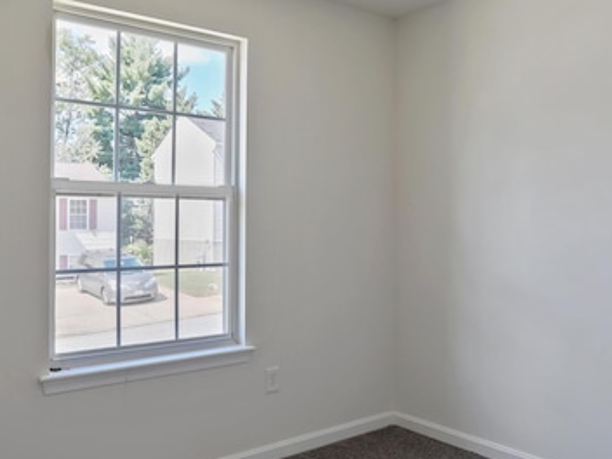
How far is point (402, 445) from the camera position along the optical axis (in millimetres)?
3470

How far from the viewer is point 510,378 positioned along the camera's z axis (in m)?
3.17

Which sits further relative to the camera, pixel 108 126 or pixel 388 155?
pixel 388 155

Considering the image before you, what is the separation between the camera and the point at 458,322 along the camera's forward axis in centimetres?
344

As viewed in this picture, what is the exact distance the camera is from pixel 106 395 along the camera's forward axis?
2815mm

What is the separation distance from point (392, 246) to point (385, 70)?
1060 millimetres

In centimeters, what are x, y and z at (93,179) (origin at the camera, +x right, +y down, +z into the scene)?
(-92, -22, 281)

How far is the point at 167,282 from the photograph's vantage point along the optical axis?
9.99ft

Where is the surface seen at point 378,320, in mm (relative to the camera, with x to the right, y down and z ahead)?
(435, 542, 3770)

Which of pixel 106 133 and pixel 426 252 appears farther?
pixel 426 252

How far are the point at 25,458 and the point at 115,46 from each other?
69.6 inches

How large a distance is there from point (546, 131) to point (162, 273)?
1.96 meters

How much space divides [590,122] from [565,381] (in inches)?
47.6

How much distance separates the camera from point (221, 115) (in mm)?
3213

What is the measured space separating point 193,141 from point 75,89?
1.92ft

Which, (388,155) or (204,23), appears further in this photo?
(388,155)

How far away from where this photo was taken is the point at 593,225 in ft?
9.19

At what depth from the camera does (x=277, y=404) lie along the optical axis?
334cm

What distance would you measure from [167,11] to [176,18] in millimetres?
49

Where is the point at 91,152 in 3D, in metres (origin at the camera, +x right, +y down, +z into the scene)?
(-0.93, -0.34, 2.82)

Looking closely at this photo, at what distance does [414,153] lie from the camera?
3.70m
